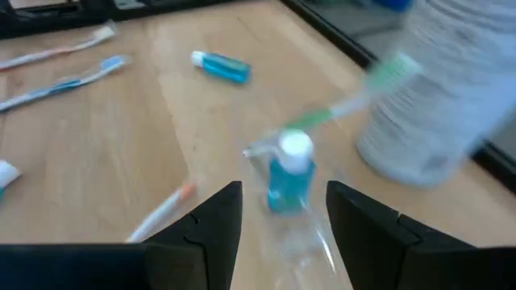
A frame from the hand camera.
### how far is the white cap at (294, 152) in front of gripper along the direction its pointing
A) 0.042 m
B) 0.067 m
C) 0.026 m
B) 0.067 m

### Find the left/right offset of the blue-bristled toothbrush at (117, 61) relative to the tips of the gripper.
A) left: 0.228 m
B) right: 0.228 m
A) left: 0.228 m

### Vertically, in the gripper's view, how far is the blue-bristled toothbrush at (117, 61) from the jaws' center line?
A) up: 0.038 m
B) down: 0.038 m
A) up: 0.038 m

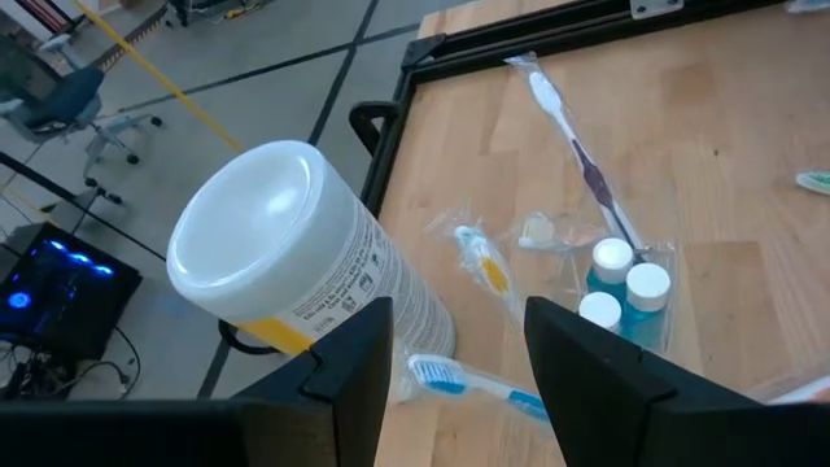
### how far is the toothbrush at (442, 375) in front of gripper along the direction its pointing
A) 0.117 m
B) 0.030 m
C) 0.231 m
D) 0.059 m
D) 0.059 m

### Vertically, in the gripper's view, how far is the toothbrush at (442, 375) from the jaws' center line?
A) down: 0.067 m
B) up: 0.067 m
A) down: 0.067 m

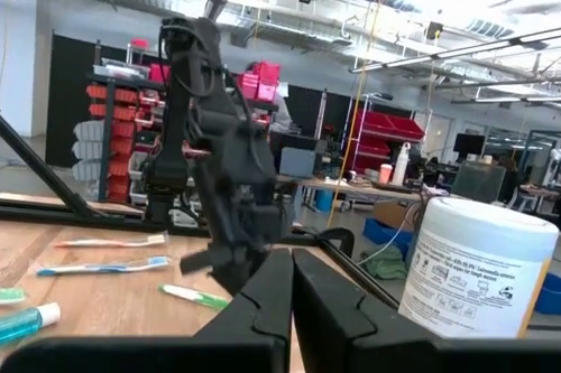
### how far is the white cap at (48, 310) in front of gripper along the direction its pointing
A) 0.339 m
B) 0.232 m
B) 0.232 m

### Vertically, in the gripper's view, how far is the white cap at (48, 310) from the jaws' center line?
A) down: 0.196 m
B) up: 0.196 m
A) down: 0.196 m

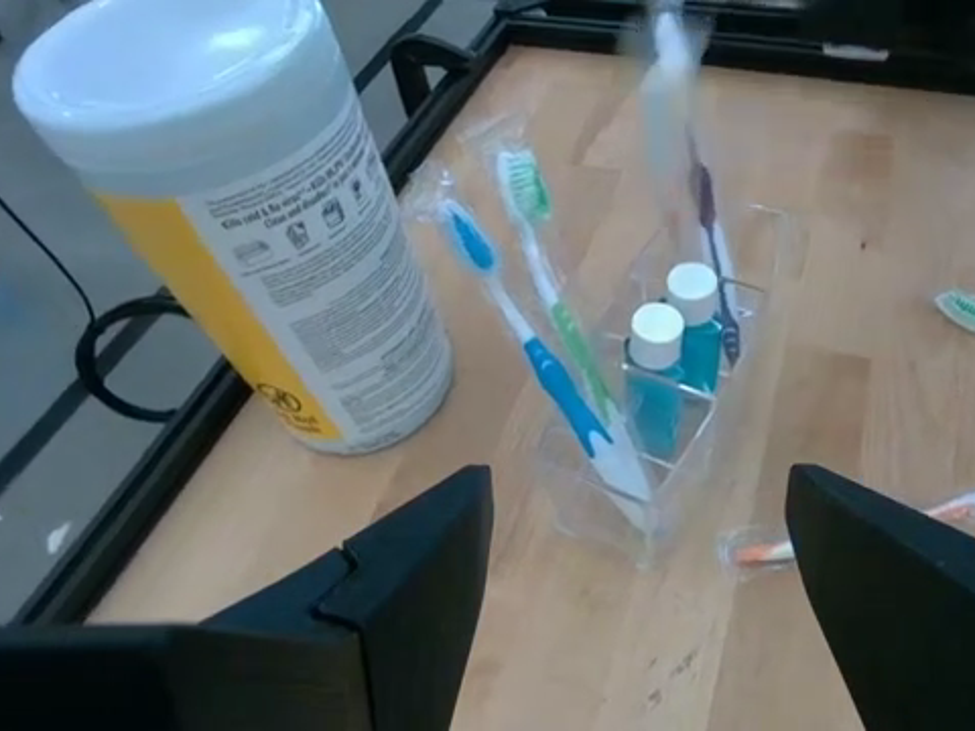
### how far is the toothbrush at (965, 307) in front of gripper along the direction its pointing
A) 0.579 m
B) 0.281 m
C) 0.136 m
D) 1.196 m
B) 0.281 m

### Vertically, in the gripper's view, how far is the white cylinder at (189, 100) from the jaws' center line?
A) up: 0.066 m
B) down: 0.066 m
A) up: 0.066 m

